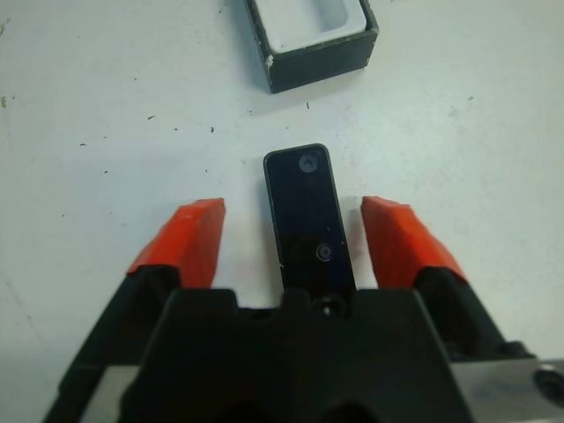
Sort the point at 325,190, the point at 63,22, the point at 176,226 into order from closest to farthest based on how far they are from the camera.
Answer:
the point at 176,226 → the point at 325,190 → the point at 63,22

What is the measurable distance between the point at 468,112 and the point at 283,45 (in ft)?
0.295

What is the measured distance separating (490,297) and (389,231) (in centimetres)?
6.3

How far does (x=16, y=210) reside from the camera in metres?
0.126

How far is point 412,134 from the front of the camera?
12.3cm

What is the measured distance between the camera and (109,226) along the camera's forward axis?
0.406 ft

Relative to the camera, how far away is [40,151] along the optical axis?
0.129 metres

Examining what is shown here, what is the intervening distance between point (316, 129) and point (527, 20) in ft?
0.397

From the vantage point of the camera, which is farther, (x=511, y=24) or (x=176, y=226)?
(x=511, y=24)

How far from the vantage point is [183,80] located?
0.130m

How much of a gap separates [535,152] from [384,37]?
8.9cm

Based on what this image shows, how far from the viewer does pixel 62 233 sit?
12.4 centimetres

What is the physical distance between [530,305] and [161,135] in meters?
0.185

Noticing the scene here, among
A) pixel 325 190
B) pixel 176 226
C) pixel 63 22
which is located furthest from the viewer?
pixel 63 22

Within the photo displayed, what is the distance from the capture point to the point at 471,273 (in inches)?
4.55

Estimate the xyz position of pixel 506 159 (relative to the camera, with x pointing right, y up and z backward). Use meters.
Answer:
(0.099, 0.031, -0.120)

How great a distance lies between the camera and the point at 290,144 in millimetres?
124

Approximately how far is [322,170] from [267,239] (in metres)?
0.039

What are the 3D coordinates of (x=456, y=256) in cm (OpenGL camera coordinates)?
(7.4, -1.3, -11.7)

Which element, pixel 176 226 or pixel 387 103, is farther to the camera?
pixel 387 103

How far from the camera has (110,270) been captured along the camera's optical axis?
0.122m

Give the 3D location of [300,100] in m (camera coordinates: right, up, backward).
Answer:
(0.005, 0.061, -0.126)

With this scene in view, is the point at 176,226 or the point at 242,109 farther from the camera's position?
the point at 242,109
